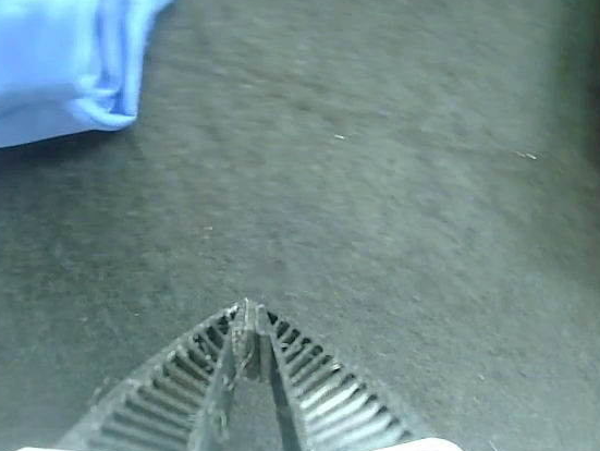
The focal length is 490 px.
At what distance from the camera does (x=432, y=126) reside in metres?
0.178

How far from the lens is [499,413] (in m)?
0.152

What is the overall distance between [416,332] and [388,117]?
75 millimetres

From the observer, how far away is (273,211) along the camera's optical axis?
6.28 inches

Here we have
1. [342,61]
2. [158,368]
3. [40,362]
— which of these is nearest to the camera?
[158,368]

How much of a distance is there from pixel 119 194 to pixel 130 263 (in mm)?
22

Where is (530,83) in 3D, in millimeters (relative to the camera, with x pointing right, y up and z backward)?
(86, 53, -190)

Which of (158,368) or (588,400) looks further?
(588,400)

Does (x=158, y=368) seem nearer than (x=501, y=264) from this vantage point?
Yes

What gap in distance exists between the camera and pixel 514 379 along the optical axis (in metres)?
0.156

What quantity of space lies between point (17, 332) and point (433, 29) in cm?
17.5

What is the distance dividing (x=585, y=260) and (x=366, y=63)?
10.1cm

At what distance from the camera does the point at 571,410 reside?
0.511 feet

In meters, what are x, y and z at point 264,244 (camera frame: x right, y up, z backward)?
(-0.011, -0.006, -0.156)

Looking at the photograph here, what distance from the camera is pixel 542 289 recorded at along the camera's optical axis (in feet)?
0.545

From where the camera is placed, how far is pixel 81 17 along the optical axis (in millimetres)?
144

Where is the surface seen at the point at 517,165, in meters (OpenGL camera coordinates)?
(0.076, 0.021, -0.179)

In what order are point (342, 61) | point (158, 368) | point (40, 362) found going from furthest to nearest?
point (342, 61) > point (40, 362) > point (158, 368)

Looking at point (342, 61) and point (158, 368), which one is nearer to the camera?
point (158, 368)

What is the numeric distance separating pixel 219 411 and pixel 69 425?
0.062 m

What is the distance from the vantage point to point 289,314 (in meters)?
0.151

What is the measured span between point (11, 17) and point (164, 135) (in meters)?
0.053

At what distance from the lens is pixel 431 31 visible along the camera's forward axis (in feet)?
0.624
